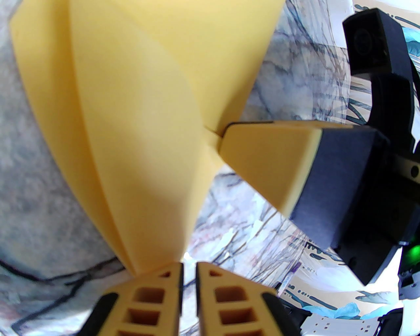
Question: Identify whether the sheet near column 138, row 125 is left or right of the gripper in the image.
Answer: left

Question: Is it an upward or downward move in the gripper's image to point at the sheet near column 138, row 125?
Answer: up

